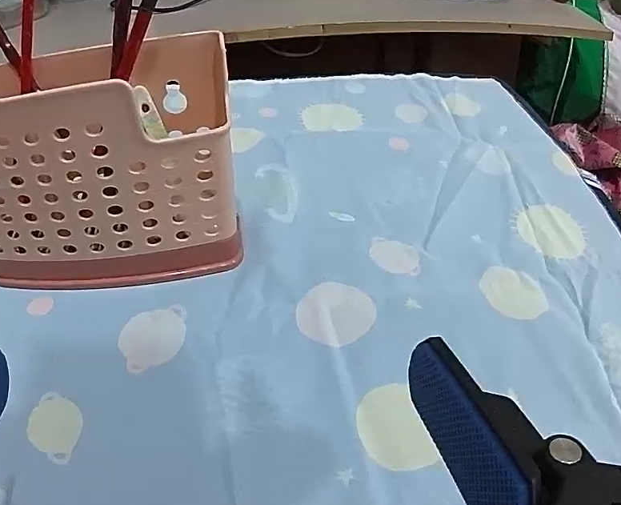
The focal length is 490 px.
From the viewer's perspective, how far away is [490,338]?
0.946 feet

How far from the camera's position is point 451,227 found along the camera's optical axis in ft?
1.177

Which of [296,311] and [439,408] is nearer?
[439,408]

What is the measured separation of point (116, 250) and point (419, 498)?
0.761 ft

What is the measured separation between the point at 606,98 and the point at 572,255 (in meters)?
0.624

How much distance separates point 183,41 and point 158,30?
404 millimetres

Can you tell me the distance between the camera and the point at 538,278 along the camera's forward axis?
0.322 meters

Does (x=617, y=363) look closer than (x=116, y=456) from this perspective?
No

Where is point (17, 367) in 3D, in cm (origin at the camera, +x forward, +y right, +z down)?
(26.2, -17.6, 7.6)

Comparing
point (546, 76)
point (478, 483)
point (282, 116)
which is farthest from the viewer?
point (546, 76)

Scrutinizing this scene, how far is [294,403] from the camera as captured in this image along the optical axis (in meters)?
0.259

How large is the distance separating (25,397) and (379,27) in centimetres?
59.7

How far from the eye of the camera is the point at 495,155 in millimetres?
427

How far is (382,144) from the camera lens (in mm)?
438

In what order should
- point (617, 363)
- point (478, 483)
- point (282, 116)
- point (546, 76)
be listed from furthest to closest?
point (546, 76) > point (282, 116) > point (617, 363) > point (478, 483)

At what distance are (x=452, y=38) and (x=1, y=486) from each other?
81.8cm

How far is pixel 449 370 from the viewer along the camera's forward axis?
97 mm

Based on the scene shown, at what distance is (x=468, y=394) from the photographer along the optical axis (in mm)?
90

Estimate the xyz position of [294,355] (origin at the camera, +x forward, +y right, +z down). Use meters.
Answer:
(0.279, -0.008, 0.059)

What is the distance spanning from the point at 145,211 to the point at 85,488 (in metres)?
0.165

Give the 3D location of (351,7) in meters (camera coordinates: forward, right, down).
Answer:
(0.660, 0.072, -0.350)

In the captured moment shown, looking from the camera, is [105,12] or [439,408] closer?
[439,408]

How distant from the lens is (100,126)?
0.799ft
